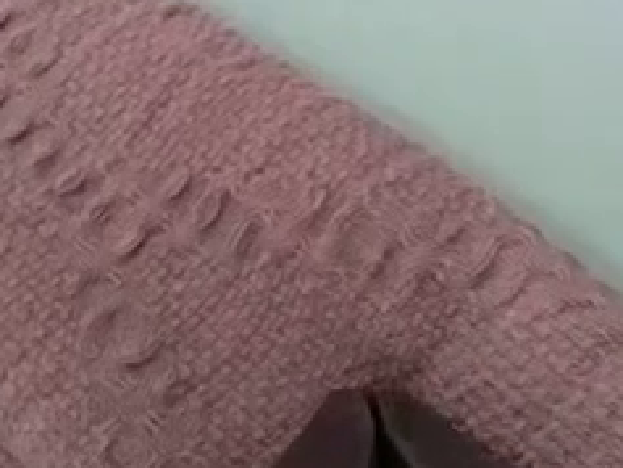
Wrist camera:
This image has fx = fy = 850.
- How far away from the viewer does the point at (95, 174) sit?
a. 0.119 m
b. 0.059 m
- a. 0.119 m
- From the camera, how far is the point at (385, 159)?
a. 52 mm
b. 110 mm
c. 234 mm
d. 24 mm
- b. 110 mm
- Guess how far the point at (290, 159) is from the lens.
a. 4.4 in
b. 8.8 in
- a. 4.4 in
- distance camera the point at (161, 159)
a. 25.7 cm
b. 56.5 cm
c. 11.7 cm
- c. 11.7 cm
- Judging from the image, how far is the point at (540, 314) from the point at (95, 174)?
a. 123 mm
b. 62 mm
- b. 62 mm
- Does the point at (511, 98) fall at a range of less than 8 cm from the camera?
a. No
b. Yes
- a. No
